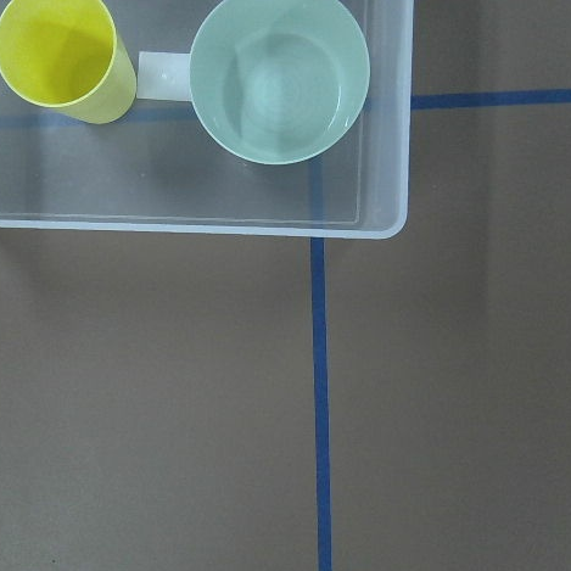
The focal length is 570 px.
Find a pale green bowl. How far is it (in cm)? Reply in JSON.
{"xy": [280, 66], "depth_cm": 40.0}
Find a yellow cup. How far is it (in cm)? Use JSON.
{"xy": [61, 54], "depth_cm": 38.1}
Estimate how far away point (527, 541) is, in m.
0.41
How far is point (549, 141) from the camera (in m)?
0.39
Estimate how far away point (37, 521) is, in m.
0.44
